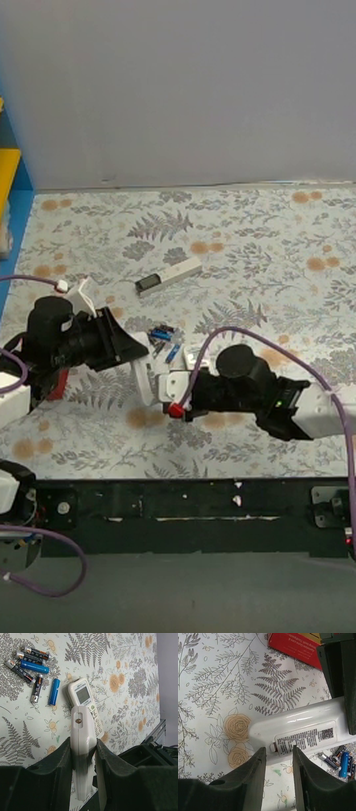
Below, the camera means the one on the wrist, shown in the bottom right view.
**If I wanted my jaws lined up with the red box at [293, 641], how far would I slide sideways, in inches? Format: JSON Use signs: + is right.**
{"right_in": 0.8}

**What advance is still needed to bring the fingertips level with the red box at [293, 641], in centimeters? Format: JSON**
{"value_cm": 20.0}

